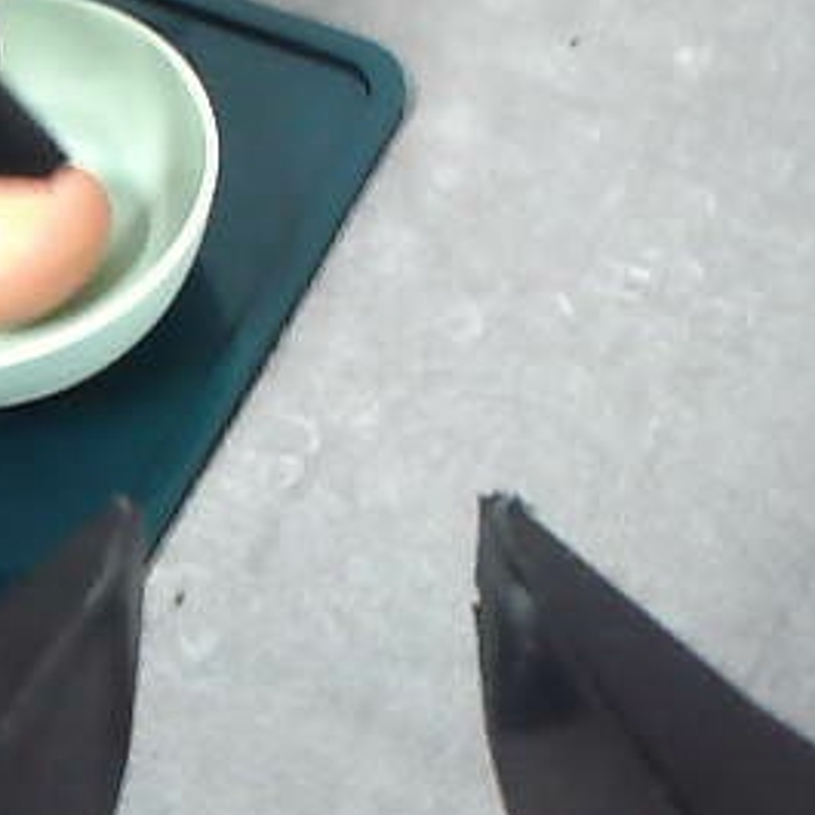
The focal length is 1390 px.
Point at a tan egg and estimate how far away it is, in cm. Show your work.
Pixel: (10, 247)
Edges: (4, 178), (24, 325)
Span in pixels = √((24 - 4)² + (325 - 178)²) = 148 px
Actual span ≈ 4.1 cm
Depth = focal length × actual span / span in pixels = 1390 × 4.1 / 148 = 38.5 cm
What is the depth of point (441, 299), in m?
0.42
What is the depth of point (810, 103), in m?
0.47
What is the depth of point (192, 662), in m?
0.36
